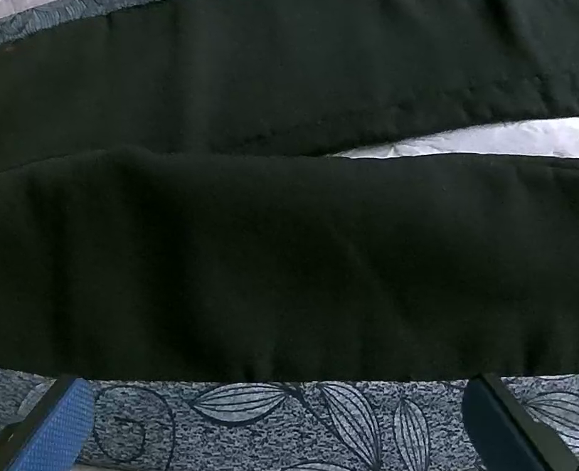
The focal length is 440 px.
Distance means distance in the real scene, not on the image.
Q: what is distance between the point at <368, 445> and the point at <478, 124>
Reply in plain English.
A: Roughly 199 millimeters.
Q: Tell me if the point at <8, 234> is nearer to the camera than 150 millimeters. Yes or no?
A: No
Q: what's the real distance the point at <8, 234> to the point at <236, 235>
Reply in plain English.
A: roughly 139 millimeters
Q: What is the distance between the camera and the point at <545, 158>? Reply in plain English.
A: It's 230 millimeters away.
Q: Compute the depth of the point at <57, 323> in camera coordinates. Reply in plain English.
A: Estimated at 225 millimeters.
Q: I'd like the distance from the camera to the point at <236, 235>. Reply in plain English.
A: It's 221 millimeters away.
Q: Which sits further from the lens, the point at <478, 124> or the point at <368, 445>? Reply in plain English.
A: The point at <478, 124>, it's more distant.
